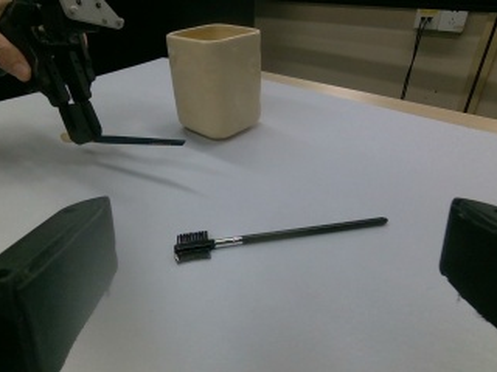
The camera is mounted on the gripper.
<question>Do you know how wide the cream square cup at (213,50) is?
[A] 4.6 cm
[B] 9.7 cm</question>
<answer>B</answer>
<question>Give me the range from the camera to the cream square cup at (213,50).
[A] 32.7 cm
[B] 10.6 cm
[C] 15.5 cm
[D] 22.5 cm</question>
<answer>A</answer>
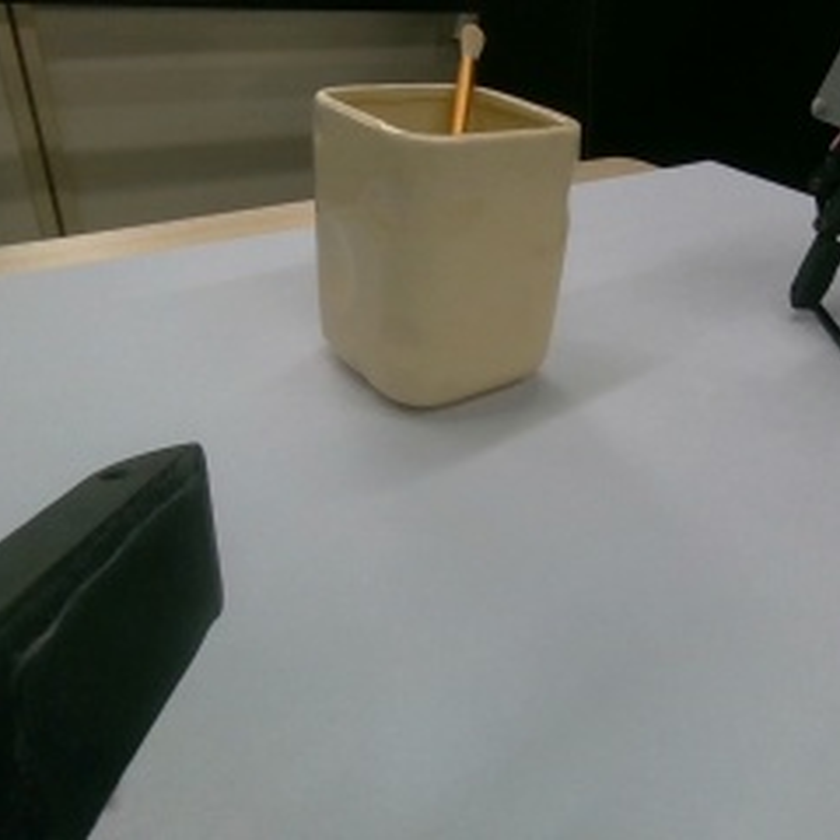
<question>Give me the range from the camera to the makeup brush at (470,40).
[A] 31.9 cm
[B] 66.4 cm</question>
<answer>A</answer>
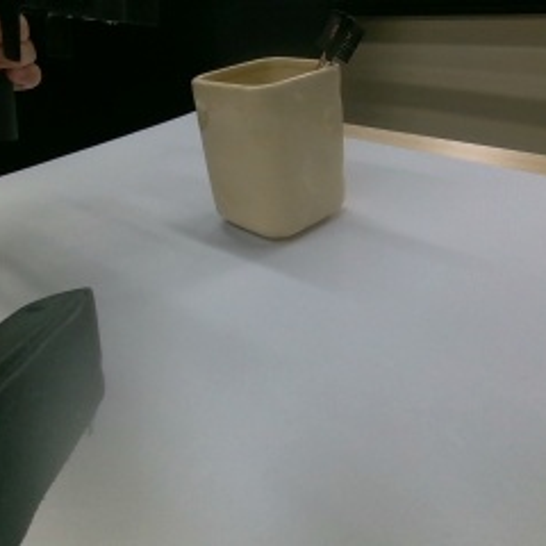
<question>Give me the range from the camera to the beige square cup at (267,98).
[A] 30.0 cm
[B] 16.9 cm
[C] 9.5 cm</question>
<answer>A</answer>
